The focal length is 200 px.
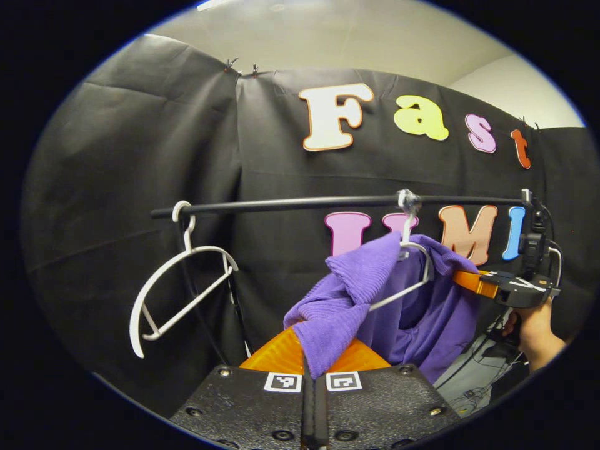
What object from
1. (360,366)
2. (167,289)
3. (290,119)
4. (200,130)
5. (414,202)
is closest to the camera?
(360,366)

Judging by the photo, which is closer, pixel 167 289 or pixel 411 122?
pixel 167 289

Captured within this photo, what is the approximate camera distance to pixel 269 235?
0.633 metres

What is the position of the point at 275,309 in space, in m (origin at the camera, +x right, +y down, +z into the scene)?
(-0.088, 0.333, 0.640)

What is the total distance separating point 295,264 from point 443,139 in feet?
2.450

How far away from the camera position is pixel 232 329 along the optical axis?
0.612 m

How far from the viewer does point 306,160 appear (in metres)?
0.616

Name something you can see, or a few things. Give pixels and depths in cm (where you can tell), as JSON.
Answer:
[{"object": "black rail", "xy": [320, 202], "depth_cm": 26.6}, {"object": "purple knit garment", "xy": [432, 313]}, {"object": "empty white hanger", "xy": [176, 294]}]

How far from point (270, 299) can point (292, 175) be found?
0.474 meters

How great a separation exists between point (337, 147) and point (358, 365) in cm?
64.4

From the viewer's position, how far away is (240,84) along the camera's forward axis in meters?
0.625

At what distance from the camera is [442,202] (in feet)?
0.867

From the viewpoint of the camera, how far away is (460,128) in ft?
1.693

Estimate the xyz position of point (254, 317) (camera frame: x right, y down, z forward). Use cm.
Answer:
(-17.4, 38.3, 65.1)

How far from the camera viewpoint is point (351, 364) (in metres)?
0.080

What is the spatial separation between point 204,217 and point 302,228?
0.302m

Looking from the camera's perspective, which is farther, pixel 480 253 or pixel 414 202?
pixel 480 253

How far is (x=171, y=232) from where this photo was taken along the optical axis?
1.323ft
